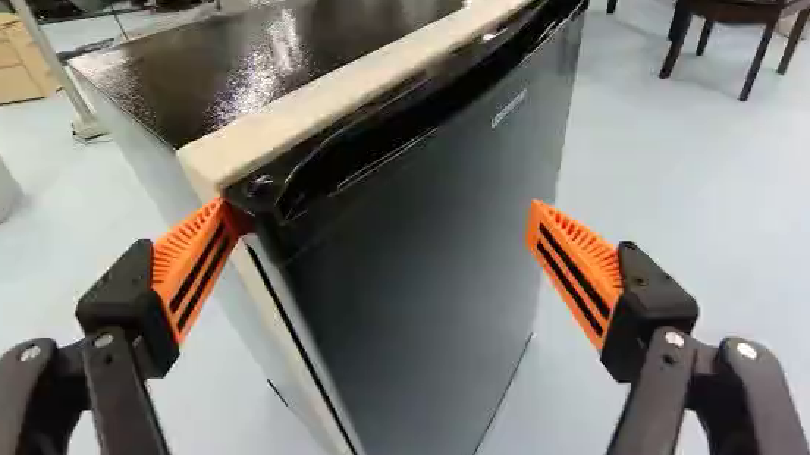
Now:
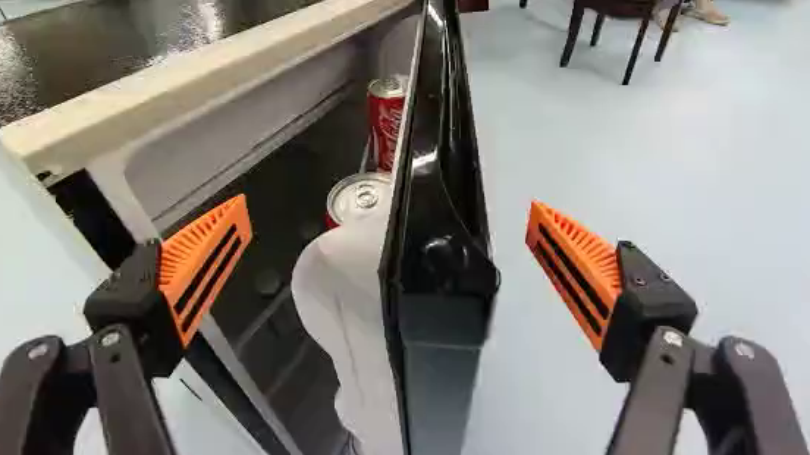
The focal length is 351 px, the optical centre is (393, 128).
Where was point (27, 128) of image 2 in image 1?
[204, 150]
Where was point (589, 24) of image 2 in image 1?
[695, 30]
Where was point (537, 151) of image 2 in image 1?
[638, 173]
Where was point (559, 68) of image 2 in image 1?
[659, 79]
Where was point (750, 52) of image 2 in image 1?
out of view
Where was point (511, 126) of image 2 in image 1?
[604, 144]
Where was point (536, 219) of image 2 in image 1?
on the gripper
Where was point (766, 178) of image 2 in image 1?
out of view
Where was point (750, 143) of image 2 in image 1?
out of view
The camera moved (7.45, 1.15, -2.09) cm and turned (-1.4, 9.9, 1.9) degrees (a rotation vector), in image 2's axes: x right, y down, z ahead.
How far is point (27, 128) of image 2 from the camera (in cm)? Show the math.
Same point in image 1: (204, 150)
Lens distortion: too large to triangulate
Estimated depth ≈ 19.5 cm
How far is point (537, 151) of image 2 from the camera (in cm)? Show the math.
Same point in image 1: (638, 173)
Lens distortion: small
Corrected for the turn = (638, 173) rotated by (1.4, -9.9, -1.9) degrees = (557, 154)
Disparity in x = 557 − 537 = 20 px
Pixels from centre = 557 − 393 = 164 px
Depth = (focal length × move right − pixels from centre × move ahead) ÷ disparity = (351 × 7.45 − 164 × (-2.09)) ÷ 20 = (2614.95 − (-342.76)) ÷ 20 = 2957.71 ÷ 20 = 147.9 cm
